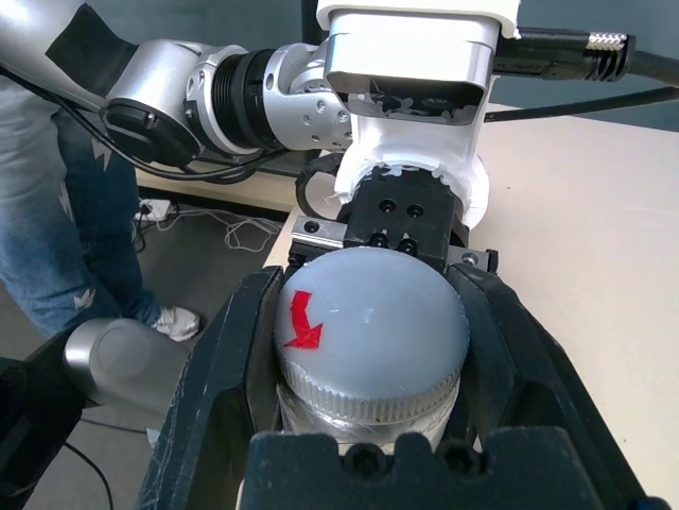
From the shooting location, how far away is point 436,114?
5.99 inches

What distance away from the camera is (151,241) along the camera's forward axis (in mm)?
1451

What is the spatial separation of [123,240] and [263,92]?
90.5cm

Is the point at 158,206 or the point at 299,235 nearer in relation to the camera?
the point at 299,235

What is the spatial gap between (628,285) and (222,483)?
1.431ft

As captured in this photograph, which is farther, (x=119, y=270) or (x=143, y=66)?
(x=119, y=270)

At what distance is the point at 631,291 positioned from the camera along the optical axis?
1.260 feet

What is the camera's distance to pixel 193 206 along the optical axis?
156.5 cm

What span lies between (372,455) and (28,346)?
1.527 metres

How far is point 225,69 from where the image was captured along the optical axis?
10.15 inches

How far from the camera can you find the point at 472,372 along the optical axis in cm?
10.0

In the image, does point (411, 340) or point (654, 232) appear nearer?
point (411, 340)

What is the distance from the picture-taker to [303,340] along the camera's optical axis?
0.334 feet

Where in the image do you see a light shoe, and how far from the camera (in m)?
(177, 324), 1.204 m

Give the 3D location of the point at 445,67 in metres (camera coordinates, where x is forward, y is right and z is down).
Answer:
(0.122, 0.033, -0.055)

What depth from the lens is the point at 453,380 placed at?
9.9 centimetres

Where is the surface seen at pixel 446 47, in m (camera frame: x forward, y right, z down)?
(0.119, 0.033, -0.060)

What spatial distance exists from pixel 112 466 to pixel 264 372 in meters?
1.205
